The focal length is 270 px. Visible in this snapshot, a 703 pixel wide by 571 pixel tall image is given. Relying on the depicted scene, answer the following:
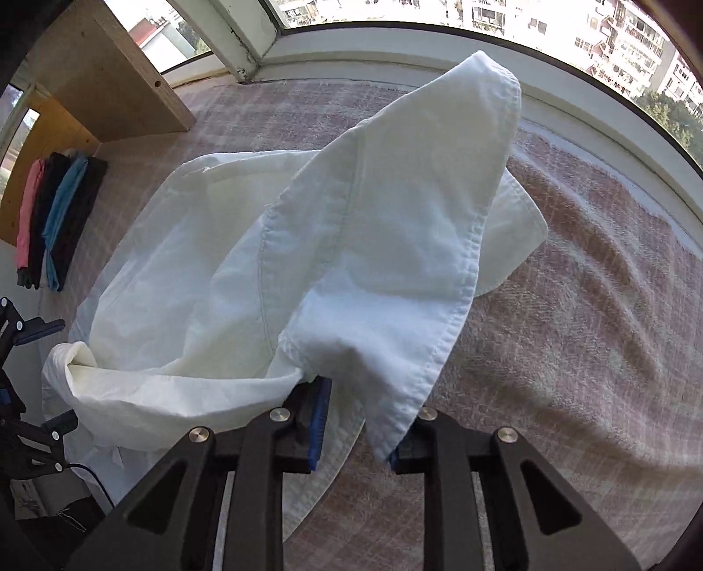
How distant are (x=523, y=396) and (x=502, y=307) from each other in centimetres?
4.5

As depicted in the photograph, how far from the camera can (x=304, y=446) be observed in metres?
0.067

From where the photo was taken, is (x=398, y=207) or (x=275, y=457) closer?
(x=275, y=457)

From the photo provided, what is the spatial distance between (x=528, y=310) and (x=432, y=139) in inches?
3.53

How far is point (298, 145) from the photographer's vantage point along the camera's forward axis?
0.535 ft

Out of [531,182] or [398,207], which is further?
[531,182]

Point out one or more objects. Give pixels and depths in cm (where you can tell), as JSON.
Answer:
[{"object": "pink-and-grey checked blanket", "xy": [571, 286], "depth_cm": 10.6}, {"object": "plywood board", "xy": [114, 75]}]

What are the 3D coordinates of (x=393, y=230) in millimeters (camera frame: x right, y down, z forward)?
(14, -21, 90)

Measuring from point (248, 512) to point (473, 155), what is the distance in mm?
123

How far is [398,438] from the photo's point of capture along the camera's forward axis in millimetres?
70

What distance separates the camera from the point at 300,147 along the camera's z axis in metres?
0.162

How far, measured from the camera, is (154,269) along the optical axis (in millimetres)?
167

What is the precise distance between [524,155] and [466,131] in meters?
0.080

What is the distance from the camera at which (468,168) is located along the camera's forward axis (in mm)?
83

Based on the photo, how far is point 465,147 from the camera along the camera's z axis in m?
0.081

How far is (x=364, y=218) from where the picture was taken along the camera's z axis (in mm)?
94

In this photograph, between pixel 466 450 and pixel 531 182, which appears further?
pixel 531 182

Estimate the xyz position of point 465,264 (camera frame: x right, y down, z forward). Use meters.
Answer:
(0.037, -0.009, 0.083)
